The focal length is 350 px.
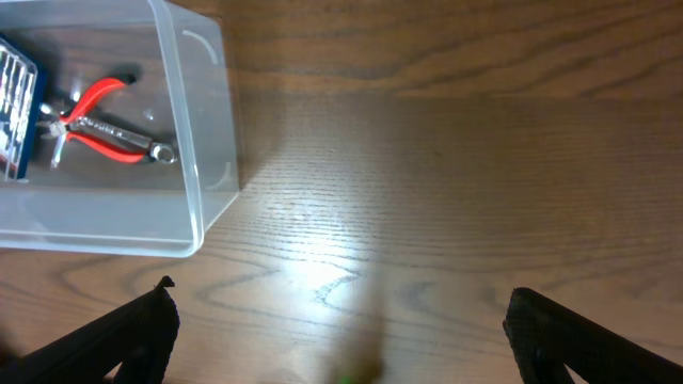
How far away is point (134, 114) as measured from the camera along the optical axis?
332mm

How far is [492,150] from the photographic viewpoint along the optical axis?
29.3cm

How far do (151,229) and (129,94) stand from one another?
0.437 feet

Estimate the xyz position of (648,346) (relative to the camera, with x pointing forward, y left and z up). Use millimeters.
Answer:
(330, -298, -150)

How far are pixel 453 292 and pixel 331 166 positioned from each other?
17.5 cm

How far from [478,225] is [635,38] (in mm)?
180

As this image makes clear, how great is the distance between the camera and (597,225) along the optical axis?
299 millimetres

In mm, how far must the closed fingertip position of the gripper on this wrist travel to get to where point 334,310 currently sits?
298

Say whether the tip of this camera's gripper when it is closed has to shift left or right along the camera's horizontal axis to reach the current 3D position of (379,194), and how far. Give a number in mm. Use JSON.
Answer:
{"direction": "right", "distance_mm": 38}

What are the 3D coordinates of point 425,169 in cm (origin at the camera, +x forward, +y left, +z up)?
(30.7, -7.7, 1.9)

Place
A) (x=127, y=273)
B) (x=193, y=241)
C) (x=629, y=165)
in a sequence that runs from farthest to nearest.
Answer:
(x=127, y=273) → (x=629, y=165) → (x=193, y=241)

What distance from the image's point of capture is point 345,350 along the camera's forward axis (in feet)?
1.29

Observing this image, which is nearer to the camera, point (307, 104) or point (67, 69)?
point (307, 104)

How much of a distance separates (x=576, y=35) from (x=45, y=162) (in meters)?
0.51

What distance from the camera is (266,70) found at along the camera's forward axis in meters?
0.30

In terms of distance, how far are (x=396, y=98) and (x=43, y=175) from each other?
38.6 centimetres

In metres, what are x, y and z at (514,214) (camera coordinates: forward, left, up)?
(0.308, -0.158, -0.022)

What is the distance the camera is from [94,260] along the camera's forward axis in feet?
1.34

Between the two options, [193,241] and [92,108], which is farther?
[92,108]

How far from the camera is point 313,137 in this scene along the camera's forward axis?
314 millimetres

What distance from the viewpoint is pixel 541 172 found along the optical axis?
29.2 cm

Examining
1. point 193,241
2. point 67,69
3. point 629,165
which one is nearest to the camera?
point 193,241

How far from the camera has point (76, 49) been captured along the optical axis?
1.044 ft

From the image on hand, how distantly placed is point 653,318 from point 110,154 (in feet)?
1.77

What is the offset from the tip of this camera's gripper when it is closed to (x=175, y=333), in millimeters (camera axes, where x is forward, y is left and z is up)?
(1, 45, -5)

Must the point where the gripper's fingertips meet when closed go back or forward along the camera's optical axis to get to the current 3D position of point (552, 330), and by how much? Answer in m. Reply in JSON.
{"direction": "back", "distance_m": 0.021}

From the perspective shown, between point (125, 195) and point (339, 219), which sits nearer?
point (339, 219)
